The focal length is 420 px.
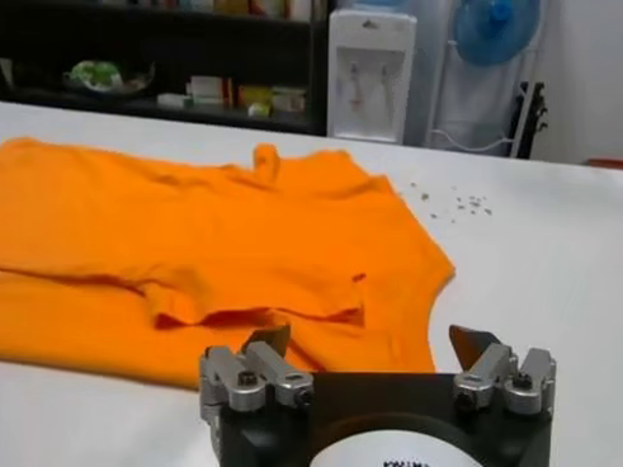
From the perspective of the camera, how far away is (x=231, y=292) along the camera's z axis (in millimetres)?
318

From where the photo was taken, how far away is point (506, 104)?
1753 mm

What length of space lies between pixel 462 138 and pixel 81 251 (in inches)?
70.68

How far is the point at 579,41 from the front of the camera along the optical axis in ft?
5.14

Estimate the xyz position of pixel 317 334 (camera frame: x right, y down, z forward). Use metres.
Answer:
(0.005, 0.068, 0.282)

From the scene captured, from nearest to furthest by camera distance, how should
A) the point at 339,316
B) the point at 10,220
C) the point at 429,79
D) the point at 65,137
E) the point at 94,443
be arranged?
the point at 94,443
the point at 339,316
the point at 10,220
the point at 65,137
the point at 429,79

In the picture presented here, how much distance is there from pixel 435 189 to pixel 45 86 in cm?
215.7

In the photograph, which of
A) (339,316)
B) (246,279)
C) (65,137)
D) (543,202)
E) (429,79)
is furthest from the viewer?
(429,79)

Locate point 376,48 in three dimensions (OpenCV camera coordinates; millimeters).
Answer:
(228, -641, 1428)

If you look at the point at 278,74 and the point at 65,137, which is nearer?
the point at 65,137

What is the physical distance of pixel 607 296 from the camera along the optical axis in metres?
0.31

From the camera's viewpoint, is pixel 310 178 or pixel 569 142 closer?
pixel 310 178

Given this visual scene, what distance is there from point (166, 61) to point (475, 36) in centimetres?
139.5

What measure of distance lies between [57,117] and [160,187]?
326mm

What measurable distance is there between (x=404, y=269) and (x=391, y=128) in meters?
1.33

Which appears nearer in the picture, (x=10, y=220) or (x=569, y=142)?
(x=10, y=220)

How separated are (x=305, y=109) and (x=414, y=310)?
1661mm

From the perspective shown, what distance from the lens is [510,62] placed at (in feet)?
5.46

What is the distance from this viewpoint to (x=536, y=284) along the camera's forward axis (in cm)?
32.7

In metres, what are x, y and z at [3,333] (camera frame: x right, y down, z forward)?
(-0.197, 0.064, 0.285)

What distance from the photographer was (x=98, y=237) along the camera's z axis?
385 millimetres

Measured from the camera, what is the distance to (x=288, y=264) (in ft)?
1.14

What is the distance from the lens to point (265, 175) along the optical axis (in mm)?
483
